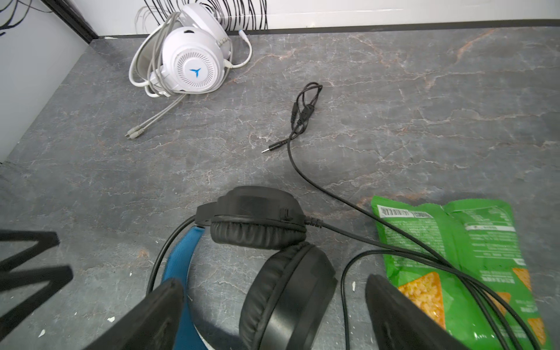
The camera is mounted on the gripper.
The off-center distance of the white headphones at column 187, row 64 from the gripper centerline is 13.6 cm left.
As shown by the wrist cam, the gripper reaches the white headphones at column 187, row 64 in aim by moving up.
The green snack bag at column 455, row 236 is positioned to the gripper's right.
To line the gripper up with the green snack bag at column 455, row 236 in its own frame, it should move 17.2 cm right and 4.3 cm down.
